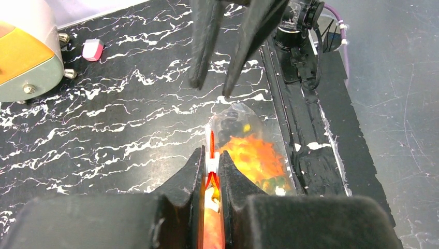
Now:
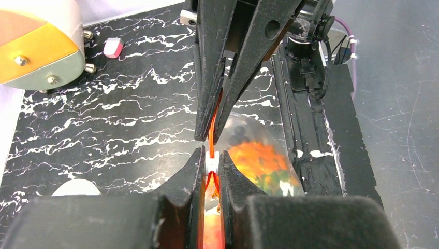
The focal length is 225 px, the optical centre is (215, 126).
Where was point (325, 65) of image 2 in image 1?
[316, 53]
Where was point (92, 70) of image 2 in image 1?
[72, 75]
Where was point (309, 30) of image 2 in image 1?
[299, 18]
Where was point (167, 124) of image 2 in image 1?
[158, 127]
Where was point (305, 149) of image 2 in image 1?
[302, 141]
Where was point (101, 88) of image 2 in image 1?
[84, 94]
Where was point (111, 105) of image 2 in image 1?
[96, 111]
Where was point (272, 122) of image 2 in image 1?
[266, 117]
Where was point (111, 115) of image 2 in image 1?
[97, 122]
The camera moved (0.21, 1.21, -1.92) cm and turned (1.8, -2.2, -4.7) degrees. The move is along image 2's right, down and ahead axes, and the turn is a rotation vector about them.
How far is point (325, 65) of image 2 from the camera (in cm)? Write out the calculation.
Same point in image 1: (316, 53)
Lens distortion: small
With the camera's turn undone = (316, 53) rotated by (-1.8, 2.2, 4.7) degrees = (331, 68)
Parallax in x = 331 - 325 = 6 px, too small to triangulate
Depth ≈ 46.0 cm
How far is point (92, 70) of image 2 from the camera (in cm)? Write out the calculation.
Same point in image 1: (72, 75)
Lens distortion: small
With the camera's turn undone = (72, 75) rotated by (-1.8, 2.2, 4.7) degrees = (89, 73)
Parallax in x = 89 - 92 = -3 px, too small to triangulate
Depth ≈ 59.2 cm
